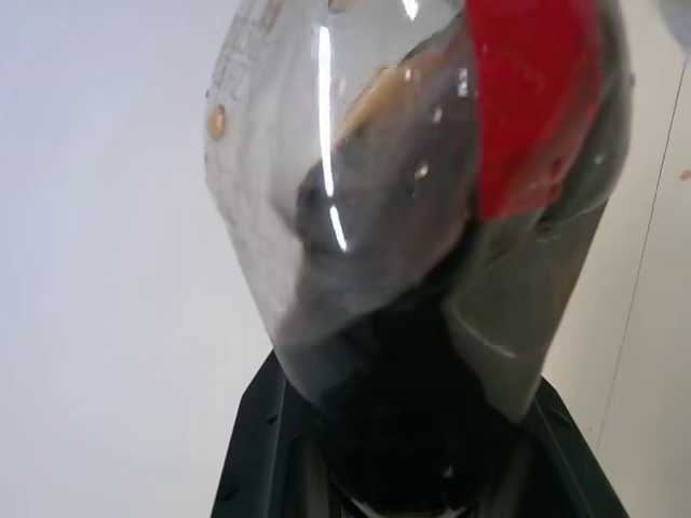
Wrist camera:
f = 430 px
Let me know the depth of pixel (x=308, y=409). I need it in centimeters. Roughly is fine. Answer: about 7cm
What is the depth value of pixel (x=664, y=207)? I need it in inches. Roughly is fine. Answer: about 9in
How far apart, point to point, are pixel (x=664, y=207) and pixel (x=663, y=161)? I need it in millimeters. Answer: about 34mm
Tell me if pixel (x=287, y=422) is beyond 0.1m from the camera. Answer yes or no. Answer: no
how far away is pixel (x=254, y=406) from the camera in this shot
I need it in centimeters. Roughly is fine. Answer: about 7cm
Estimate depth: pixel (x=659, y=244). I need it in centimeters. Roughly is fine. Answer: about 23cm
